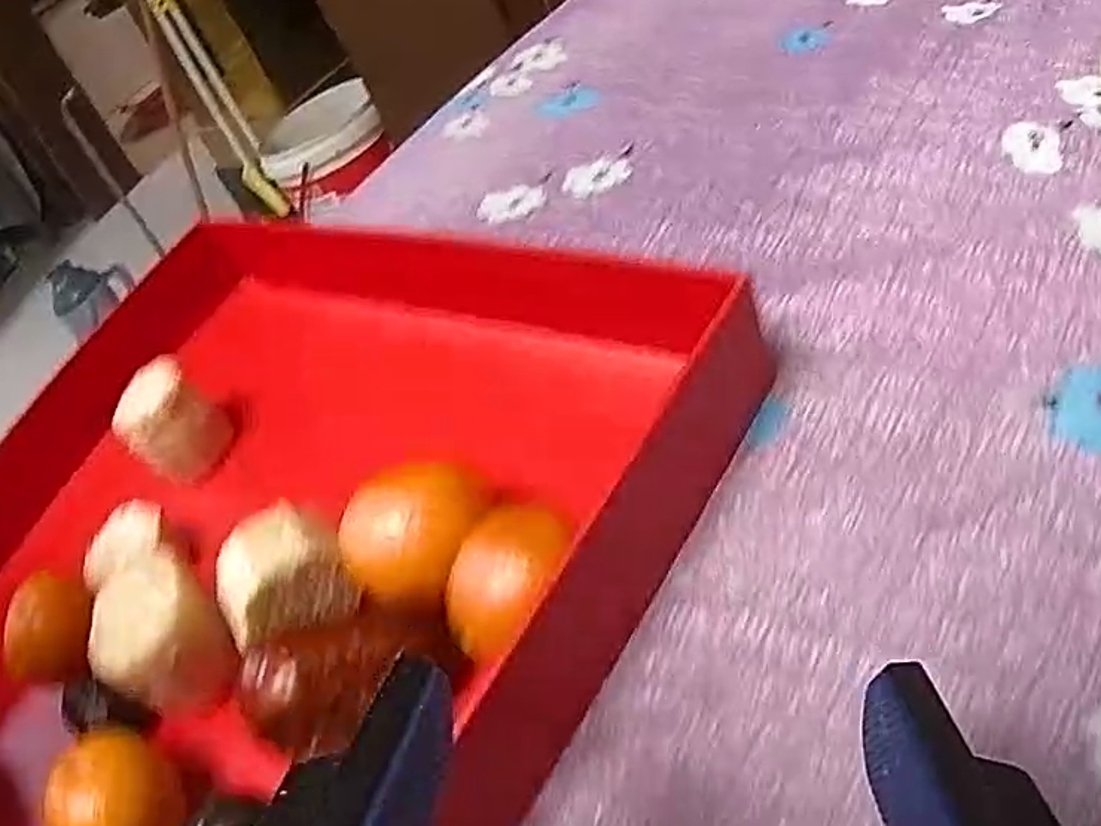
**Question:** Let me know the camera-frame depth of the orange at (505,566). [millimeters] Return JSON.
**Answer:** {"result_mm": 175}

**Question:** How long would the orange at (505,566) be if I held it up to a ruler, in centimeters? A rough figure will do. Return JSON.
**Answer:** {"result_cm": 3}

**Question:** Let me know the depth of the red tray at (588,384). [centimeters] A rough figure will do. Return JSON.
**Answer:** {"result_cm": 24}

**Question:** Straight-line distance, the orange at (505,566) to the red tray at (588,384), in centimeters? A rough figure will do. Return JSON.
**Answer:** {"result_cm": 8}

